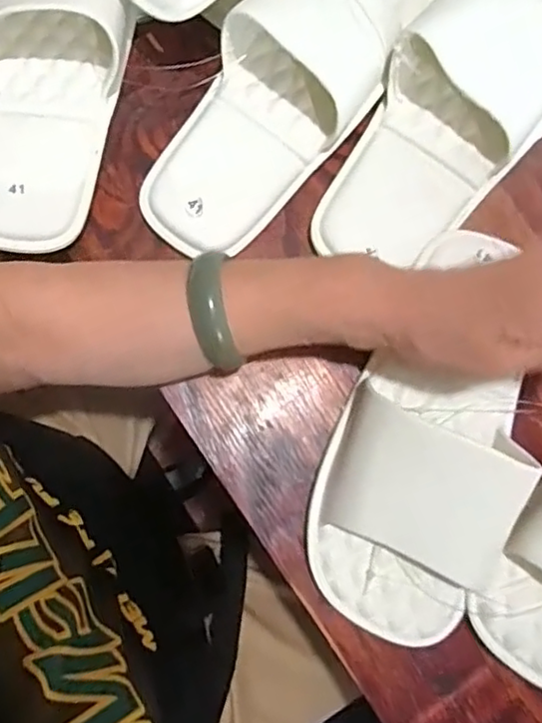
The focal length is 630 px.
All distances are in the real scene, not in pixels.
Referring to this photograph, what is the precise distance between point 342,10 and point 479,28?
80 millimetres

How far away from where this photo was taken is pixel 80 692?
0.237 meters

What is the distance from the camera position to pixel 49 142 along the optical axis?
38.0 centimetres

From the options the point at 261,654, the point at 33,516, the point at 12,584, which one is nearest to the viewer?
the point at 12,584

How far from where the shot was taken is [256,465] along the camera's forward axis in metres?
0.384

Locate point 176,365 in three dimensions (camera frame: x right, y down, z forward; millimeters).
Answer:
(-55, 2, 358)

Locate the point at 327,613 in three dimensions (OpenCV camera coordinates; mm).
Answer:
(31, 143, 370)

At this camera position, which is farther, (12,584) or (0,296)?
(0,296)

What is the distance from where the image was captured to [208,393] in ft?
1.263

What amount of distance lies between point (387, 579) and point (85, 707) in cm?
18.7

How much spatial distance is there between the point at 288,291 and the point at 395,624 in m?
0.193

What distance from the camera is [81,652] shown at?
0.820 feet

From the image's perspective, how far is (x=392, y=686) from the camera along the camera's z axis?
14.54 inches

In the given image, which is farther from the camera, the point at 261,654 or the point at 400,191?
the point at 261,654

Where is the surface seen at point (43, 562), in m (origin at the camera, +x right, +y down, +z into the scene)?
(-0.097, 0.086, 0.267)

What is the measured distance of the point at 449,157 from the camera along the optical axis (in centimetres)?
40.1

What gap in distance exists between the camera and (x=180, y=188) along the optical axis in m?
0.383

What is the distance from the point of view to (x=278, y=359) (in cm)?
39.0

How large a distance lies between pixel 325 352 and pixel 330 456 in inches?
2.54

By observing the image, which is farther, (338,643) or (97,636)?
(338,643)

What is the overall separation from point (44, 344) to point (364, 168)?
8.88 inches

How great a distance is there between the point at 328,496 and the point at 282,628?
0.688ft

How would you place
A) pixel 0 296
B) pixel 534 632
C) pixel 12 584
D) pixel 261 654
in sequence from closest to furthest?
pixel 12 584 → pixel 0 296 → pixel 534 632 → pixel 261 654
